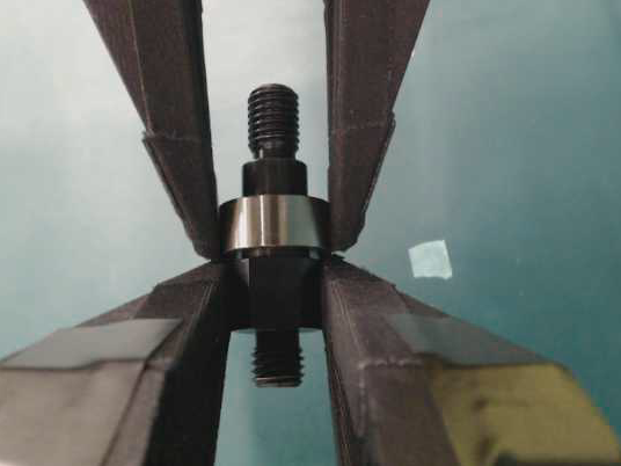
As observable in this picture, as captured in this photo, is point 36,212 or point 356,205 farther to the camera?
point 36,212

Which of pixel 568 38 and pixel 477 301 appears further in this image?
pixel 568 38

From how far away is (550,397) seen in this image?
0.071m

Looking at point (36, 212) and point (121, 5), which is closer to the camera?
point (121, 5)

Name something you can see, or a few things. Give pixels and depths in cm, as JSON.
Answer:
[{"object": "pale tape square", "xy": [430, 260], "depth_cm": 22.2}]

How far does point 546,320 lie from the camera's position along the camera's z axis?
20.8 cm

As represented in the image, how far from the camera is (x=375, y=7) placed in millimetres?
116

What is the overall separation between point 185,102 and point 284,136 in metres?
0.040

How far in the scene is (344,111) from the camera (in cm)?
12.3

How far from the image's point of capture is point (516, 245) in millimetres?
220

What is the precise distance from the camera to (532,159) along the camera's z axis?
0.233 m

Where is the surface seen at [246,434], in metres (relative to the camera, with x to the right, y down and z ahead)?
(-0.018, 0.056, 0.207)

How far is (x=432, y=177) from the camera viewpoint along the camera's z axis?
23.6cm

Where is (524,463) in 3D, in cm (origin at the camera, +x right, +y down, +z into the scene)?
(1.8, 1.9, 6.3)

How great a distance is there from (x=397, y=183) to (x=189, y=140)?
0.398 ft

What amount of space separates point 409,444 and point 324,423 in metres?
0.141

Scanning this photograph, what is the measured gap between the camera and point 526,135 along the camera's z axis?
9.37 inches

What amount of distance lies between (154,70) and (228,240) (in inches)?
1.77
